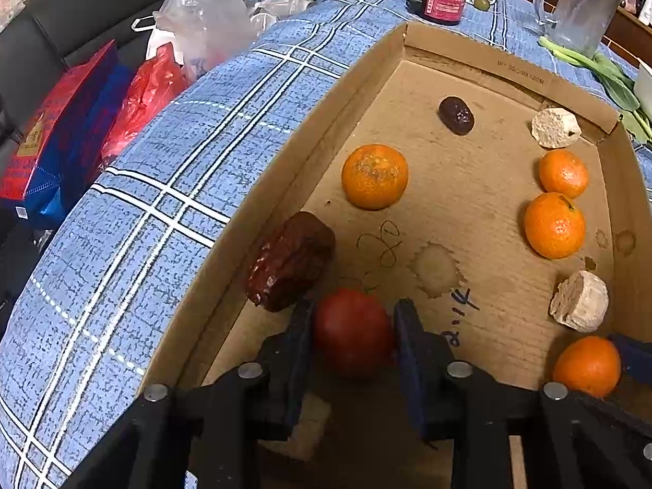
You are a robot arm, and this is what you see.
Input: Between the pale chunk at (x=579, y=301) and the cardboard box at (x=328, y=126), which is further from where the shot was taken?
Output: the cardboard box
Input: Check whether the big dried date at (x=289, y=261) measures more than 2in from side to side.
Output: no
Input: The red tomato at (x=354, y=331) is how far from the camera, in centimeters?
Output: 10.3cm
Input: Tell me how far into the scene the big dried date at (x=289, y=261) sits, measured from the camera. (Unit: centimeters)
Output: 12.1cm
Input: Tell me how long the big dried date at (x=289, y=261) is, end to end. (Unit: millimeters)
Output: 44mm
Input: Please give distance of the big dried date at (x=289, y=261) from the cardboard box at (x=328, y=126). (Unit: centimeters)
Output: 7.9cm
